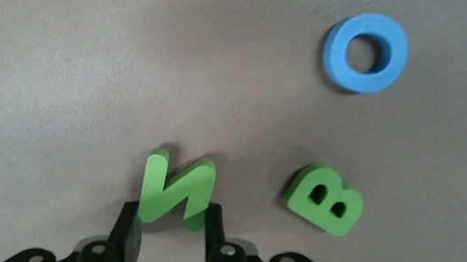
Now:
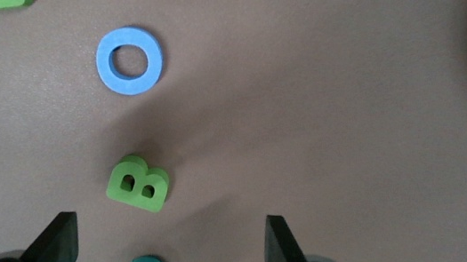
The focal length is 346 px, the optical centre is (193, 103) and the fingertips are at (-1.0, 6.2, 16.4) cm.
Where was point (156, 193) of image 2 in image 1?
[347, 213]
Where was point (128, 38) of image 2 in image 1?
[378, 27]
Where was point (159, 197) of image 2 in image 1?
[349, 220]
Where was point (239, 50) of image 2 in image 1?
out of view
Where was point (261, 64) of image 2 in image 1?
out of view
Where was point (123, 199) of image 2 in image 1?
[303, 212]
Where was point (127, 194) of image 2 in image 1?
[312, 207]
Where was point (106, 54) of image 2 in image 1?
[346, 39]
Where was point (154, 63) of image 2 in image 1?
[396, 61]
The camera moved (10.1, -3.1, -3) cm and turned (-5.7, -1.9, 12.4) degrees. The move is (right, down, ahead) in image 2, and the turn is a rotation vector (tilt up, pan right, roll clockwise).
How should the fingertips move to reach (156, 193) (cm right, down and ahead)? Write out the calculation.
In image 1: (347, 213)
Lens distortion: small
Without the rotation = (347, 213) rotated by (5.7, 1.9, -12.4) degrees = (374, 142)
Parallax in x = 374 - 156 = 218 px
Pixels from centre = 374 - 193 = 181 px
Depth = (focal length * move right - pixels from centre * move ahead) / parallax = (346 * 10.1 - 181 * (-3)) / 218 = (3494.6 - (-543)) / 218 = 4037.6 / 218 = 18.5 cm
Right of the camera = (x - centre x) * depth / focal length = (156 - 193) * 18.5 / 346 = -2.0 cm
Down from the camera = (y - centre y) * depth / focal length = (193 - 103) * 18.5 / 346 = 4.8 cm
Offset = (right, down, depth) - fingertips = (-2.0, 4.8, 18.5) - (-1.0, 6.2, 16.4) = (-1.0, -1.4, 2.1) cm
Would the fingertips close on that exact spot? no
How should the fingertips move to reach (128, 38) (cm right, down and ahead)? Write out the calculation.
In image 1: (378, 27)
Lens distortion: small
Without the rotation = (378, 27) rotated by (5.7, 1.9, -12.4) degrees = (374, -53)
Parallax in x = 374 - 128 = 246 px
Pixels from centre = 374 - 193 = 181 px
Depth = (focal length * move right - pixels from centre * move ahead) / parallax = (346 * 10.1 - 181 * (-3)) / 246 = (3494.6 - (-543)) / 246 = 4037.6 / 246 = 16.4 cm
Right of the camera = (x - centre x) * depth / focal length = (128 - 193) * 16.4 / 346 = -3.1 cm
Down from the camera = (y - centre y) * depth / focal length = (38 - 103) * 16.4 / 346 = -3.1 cm
Offset = (right, down, depth) - fingertips = (-3.1, -3.1, 16.4) - (-1.0, 6.2, 16.4) = (-2.1, -9.3, 0.0) cm
Would the fingertips close on that exact spot? no
